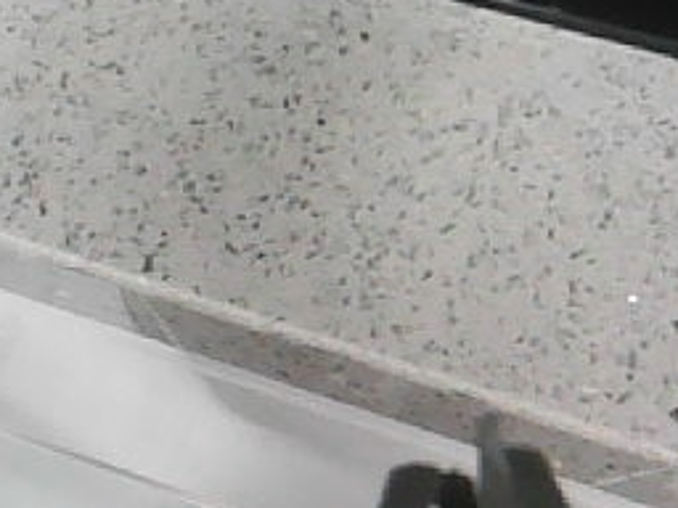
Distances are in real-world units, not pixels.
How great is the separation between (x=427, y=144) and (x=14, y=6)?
0.344 feet

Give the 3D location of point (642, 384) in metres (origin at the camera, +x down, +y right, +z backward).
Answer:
(0.026, 0.059, -0.253)

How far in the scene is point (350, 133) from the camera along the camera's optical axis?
0.286m

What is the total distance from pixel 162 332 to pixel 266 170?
41mm

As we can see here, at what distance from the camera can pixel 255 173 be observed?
28.5cm

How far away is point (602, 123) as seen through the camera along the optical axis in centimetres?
27.8

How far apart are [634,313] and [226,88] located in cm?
10.4

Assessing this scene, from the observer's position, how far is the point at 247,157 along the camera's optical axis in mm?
286

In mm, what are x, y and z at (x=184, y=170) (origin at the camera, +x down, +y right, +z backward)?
(-18, -34, -287)

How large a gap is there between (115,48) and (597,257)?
12.1 centimetres

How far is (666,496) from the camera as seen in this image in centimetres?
25.8

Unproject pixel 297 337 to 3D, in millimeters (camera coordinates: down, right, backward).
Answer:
(17, -8, -267)

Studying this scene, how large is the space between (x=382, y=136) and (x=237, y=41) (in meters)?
0.043

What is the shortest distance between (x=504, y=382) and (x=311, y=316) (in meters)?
0.042

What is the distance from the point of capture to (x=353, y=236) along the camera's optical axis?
0.275 metres

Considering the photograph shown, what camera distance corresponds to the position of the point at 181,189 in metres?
0.285

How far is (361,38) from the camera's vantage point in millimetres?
296

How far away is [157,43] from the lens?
11.89 inches
